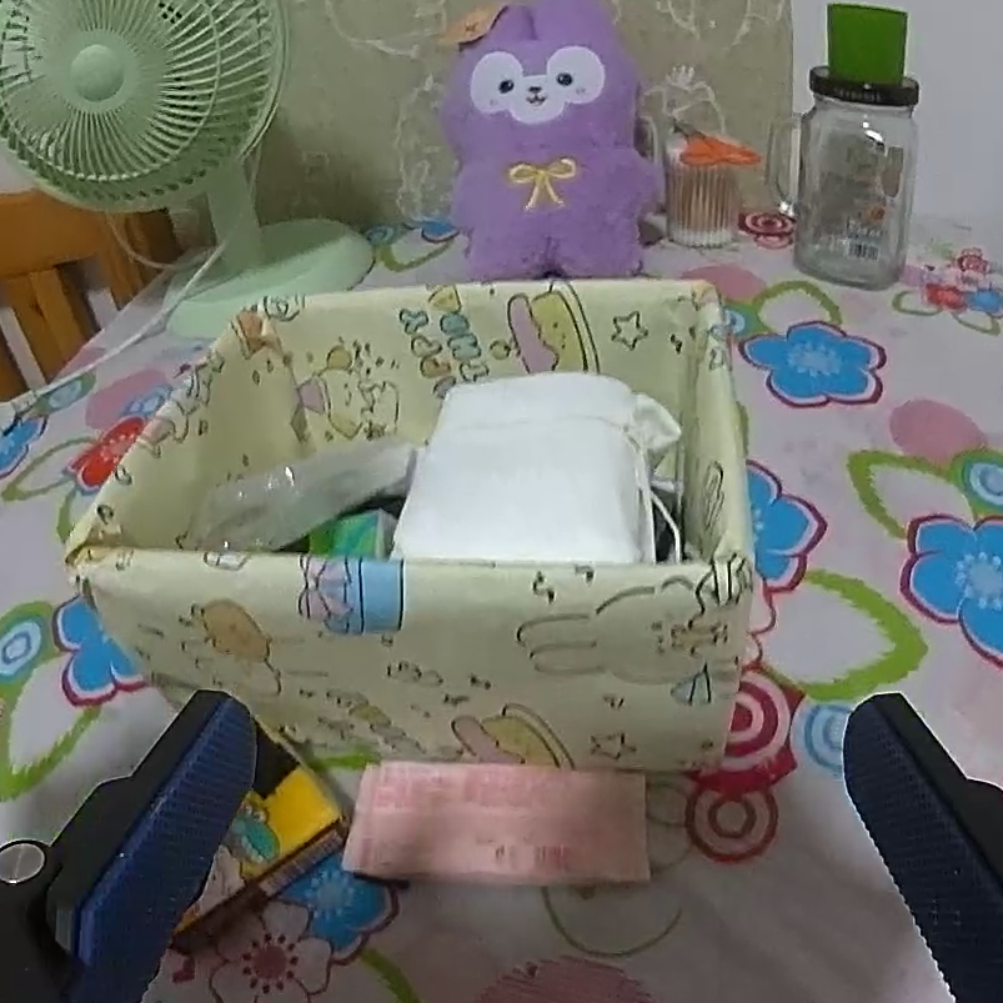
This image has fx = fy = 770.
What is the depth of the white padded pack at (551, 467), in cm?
22.9
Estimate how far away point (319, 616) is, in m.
0.187
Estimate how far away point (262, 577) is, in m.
0.185
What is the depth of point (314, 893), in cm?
21.3
